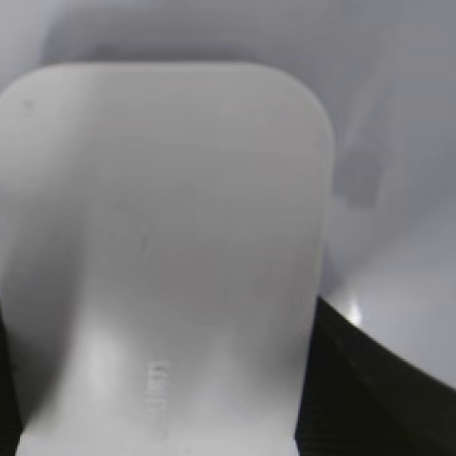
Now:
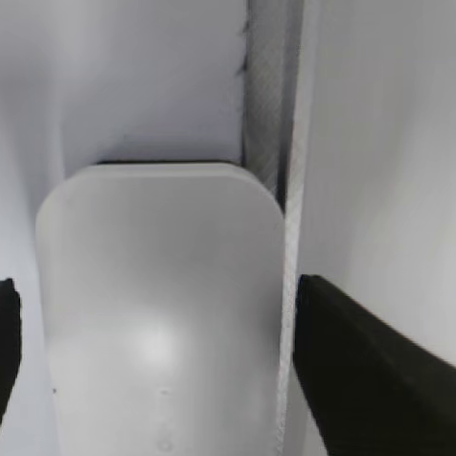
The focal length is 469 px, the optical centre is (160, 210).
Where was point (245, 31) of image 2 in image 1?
out of view
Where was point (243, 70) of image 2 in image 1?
out of view
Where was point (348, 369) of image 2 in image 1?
on the gripper
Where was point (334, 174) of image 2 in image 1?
out of view
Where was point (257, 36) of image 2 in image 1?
out of view
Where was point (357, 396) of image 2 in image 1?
on the gripper
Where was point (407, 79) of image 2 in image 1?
out of view
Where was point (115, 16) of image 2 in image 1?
out of view
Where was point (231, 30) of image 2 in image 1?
out of view
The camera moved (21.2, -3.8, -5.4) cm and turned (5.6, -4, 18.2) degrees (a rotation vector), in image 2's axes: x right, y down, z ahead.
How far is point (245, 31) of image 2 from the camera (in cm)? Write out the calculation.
Match in image 1: out of view, so can't triangulate
Estimated depth ~ 12.8 cm
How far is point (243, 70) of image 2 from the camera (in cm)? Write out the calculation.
Match in image 1: out of view, so can't triangulate
Estimated depth ~ 13.2 cm
